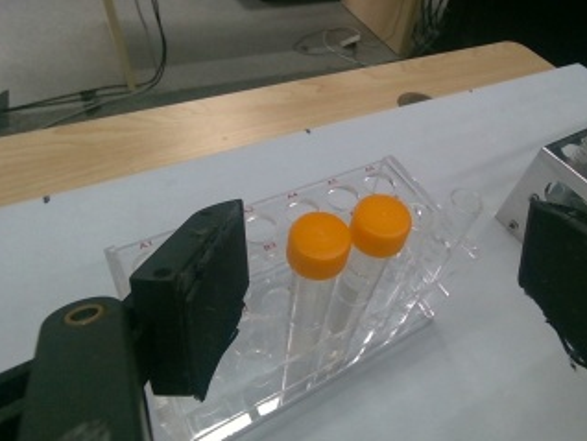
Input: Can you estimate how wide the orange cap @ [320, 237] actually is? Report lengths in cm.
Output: Close to 2.0 cm.
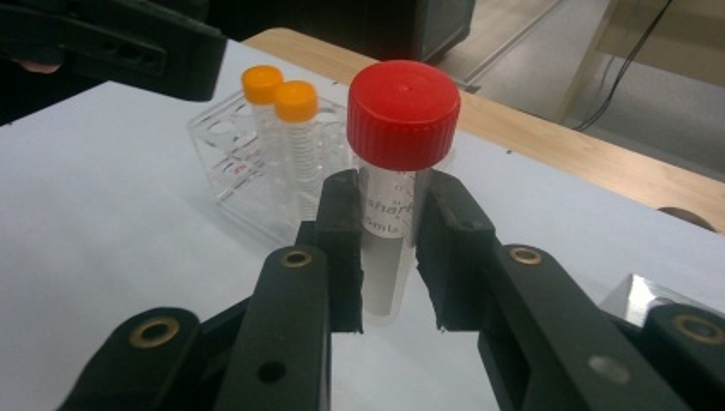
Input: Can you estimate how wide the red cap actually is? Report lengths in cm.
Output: Close to 1.9 cm.
